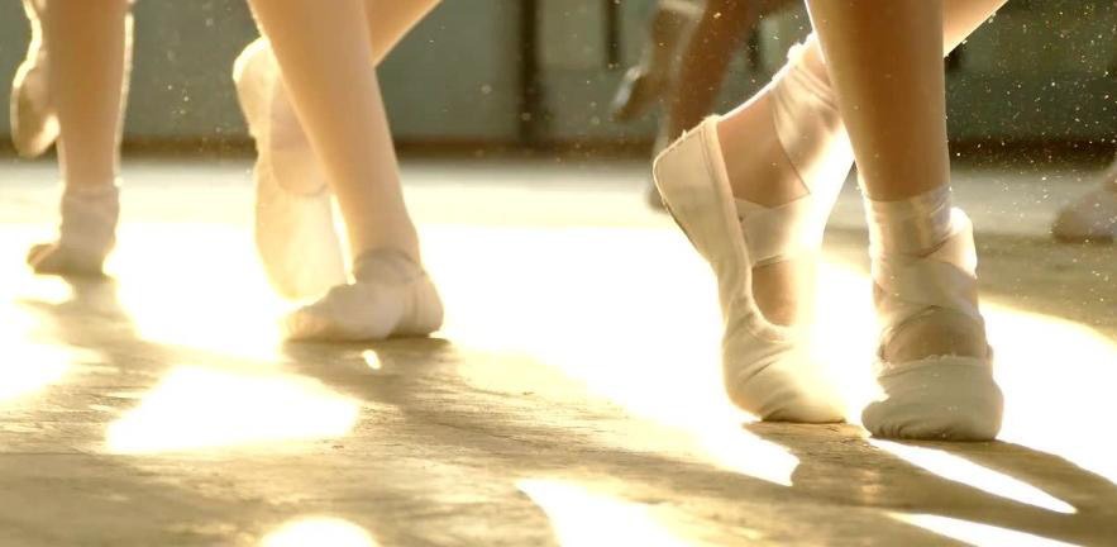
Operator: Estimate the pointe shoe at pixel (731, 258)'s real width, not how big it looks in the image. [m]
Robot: I'd say 0.08 meters.
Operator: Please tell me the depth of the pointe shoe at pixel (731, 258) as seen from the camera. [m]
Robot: The camera is 2.01 meters from the pointe shoe at pixel (731, 258).
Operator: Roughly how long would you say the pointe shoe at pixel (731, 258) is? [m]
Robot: About 0.21 meters, I think.
